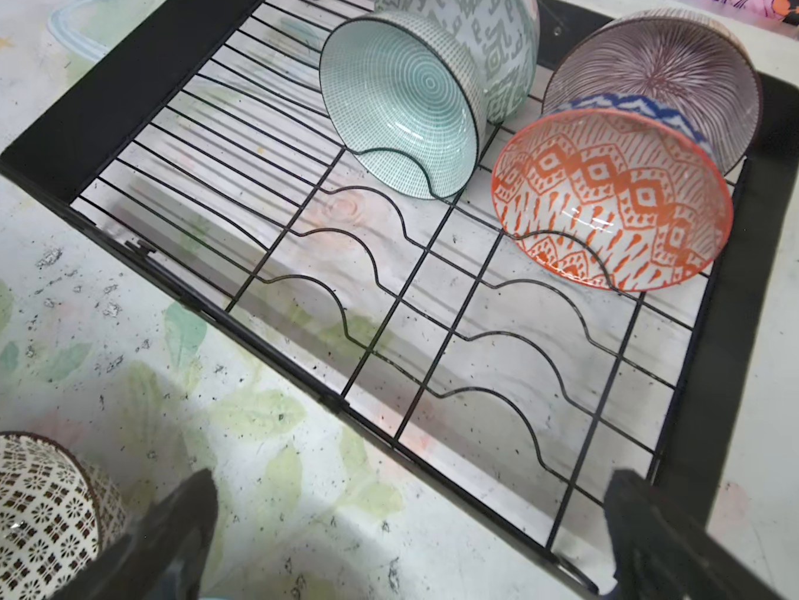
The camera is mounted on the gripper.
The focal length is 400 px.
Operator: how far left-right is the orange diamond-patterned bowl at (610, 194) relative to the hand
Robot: 5.1 inches to the right.
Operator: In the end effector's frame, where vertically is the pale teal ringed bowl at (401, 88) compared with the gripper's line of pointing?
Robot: 2.6 inches up.
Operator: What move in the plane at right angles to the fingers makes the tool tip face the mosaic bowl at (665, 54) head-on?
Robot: 6.2 inches to the right / 3.4 inches up.
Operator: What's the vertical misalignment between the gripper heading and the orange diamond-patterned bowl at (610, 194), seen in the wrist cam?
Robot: 0.5 inches up.
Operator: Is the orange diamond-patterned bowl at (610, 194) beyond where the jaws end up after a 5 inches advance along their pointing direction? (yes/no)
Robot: Yes.
